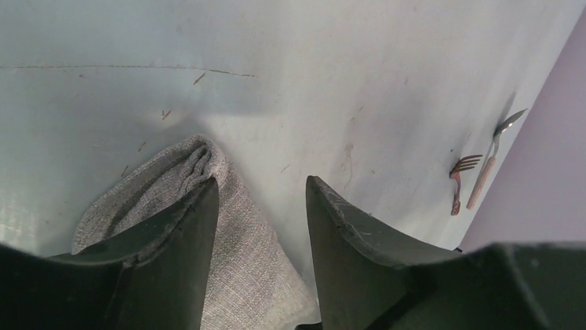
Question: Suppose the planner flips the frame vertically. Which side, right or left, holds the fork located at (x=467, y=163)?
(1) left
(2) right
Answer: 2

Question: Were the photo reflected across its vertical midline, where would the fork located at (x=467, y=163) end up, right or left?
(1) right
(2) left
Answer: 2

